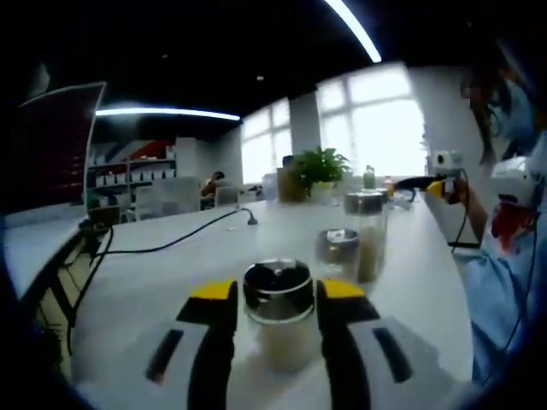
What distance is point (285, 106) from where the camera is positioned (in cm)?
338.4

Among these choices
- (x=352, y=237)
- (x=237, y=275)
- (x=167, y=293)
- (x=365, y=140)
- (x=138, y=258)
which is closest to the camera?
(x=352, y=237)

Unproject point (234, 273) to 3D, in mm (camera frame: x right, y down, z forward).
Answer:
(-72, 117, 271)

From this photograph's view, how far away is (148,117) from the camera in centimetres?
331.1

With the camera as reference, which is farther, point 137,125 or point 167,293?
point 137,125

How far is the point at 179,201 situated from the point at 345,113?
266.6cm

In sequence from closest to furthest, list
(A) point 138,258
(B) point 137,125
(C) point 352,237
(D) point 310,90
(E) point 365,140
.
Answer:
1. (C) point 352,237
2. (A) point 138,258
3. (E) point 365,140
4. (D) point 310,90
5. (B) point 137,125

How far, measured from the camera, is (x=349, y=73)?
7.392 ft

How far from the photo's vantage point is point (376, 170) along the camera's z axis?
90.81 inches

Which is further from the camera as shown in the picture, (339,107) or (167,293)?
(339,107)

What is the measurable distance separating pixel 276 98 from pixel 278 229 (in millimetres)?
3795

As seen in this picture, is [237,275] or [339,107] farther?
[339,107]

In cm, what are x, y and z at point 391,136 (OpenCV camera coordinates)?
(161.7, -94.9, 204.5)

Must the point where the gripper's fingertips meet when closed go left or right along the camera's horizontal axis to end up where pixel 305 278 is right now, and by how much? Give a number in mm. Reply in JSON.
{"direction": "right", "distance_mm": 18}

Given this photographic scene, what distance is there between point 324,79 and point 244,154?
277.1 cm

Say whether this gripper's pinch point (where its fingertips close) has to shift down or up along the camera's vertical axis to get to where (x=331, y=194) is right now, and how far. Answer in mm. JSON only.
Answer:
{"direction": "up", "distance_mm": 101}

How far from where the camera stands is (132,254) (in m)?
0.320

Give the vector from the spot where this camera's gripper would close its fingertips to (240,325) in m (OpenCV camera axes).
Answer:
(-0.037, 0.077, 0.027)

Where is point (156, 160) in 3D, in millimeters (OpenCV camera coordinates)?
(-3309, -1157, 3930)

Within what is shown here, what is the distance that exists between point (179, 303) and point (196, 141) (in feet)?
18.581

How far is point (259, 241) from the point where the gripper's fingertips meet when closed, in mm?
324

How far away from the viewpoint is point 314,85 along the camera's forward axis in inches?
106.88

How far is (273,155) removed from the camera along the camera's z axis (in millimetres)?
3791

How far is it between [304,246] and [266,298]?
1.005ft

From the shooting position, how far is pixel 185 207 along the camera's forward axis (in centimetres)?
137.9

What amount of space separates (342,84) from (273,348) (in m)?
3.294

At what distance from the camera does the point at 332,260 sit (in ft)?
0.504
